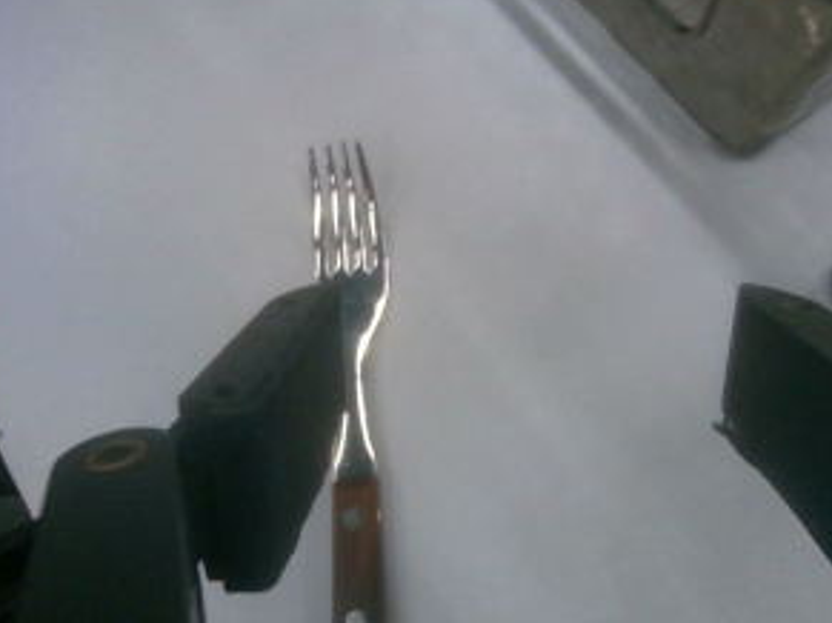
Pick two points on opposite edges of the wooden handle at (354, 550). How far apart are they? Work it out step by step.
Physical size ≈ 1.3 cm
Edge pixels: (336, 551), (382, 549)
Size in the image = √((382 - 336)² + (551 - 549)²) = 46 px
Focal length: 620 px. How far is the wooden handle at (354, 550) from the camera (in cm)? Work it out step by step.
Depth = focal length × physical size / size in the image = 620 × 1.3 / 46 = 17.5 cm
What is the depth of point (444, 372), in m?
0.20
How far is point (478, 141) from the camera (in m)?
0.22
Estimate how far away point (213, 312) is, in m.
0.21
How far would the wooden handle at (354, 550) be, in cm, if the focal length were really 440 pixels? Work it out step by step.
Depth = focal length × physical size / size in the image = 440 × 1.3 / 46 = 12.4 cm
